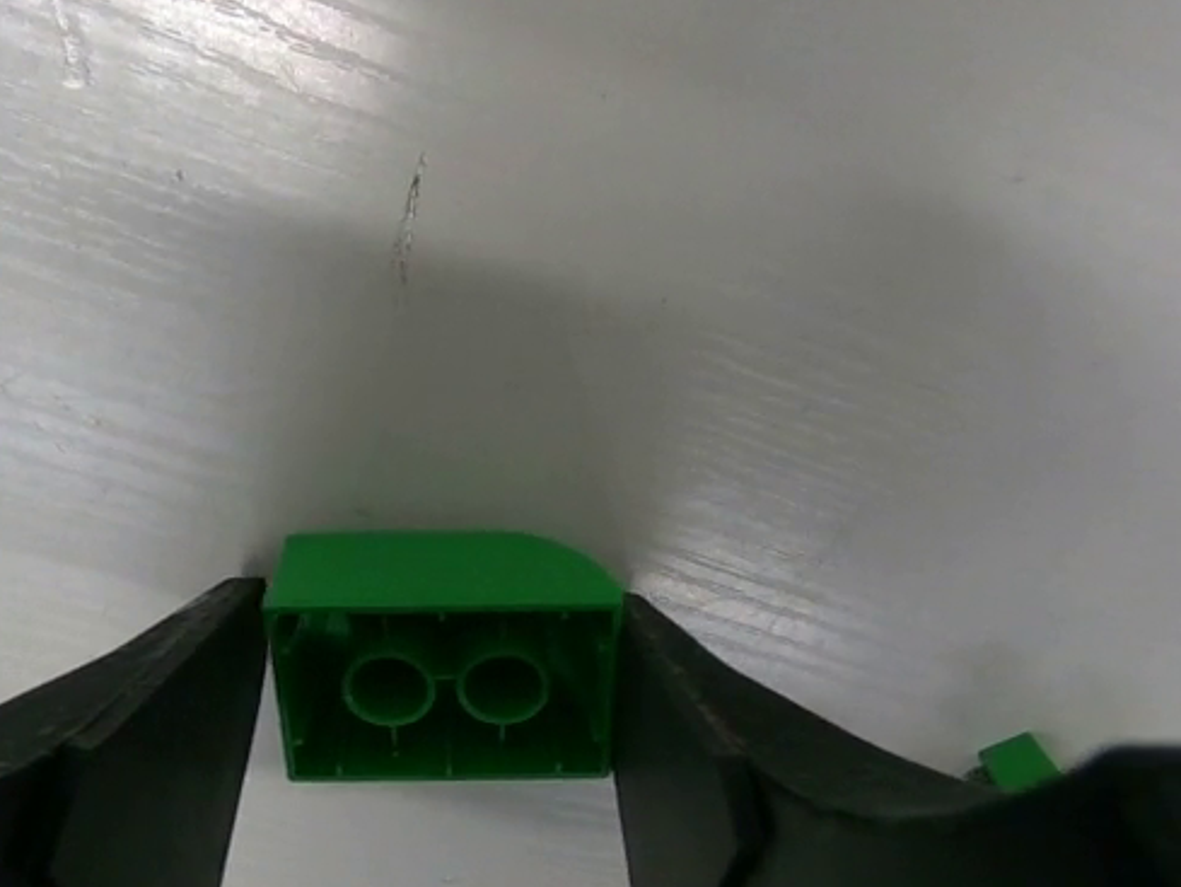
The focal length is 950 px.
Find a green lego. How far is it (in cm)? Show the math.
Location: (435, 653)
Edge pixels: (443, 532), (443, 779)
Size in pixels = 779 - 532 = 247 px
Actual size: about 3.6 cm
Depth = focal length * actual size / size in pixels = 950 * 3.6 / 247 = 13.8 cm
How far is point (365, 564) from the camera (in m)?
0.136
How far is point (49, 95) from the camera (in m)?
0.117
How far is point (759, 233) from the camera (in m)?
0.125
